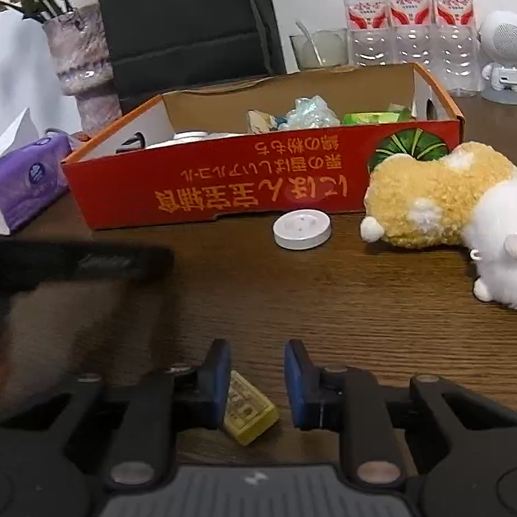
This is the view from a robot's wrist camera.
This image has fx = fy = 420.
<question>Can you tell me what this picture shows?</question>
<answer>A black gripper reaches over a dark wooden table holding a small yellow block, a round white disc, plush toys and a red cardboard box, with water bottles and a vase behind them.</answer>
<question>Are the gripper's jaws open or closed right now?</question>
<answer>The gripper's jaws are open.</answer>
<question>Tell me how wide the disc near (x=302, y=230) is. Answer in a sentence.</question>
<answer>My estimate is 40 millimetres.</answer>
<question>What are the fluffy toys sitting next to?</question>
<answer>They are next to the red cardboard box, on its right side.</answer>
